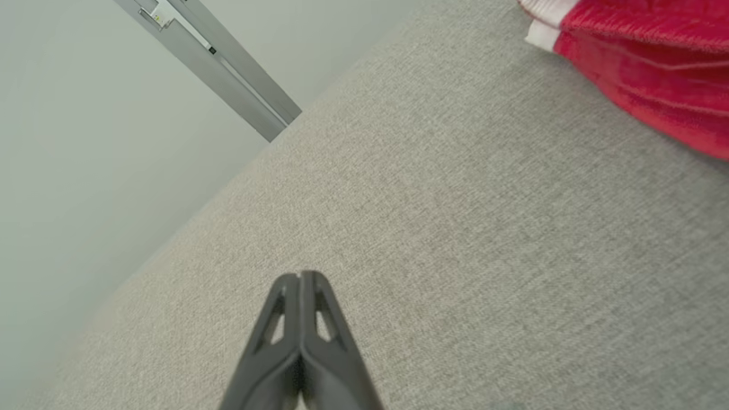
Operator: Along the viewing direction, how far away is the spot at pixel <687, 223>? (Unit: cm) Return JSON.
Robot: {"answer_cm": 15.2}
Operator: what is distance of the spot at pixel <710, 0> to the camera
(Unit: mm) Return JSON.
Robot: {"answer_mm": 153}
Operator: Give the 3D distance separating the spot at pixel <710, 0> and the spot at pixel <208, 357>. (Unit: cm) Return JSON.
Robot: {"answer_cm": 26.2}
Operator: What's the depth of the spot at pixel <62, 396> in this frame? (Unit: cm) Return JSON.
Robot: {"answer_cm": 34.4}
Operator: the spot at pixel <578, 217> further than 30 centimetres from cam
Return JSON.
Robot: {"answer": false}
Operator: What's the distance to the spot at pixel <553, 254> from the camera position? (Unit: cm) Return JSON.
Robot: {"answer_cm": 17.0}
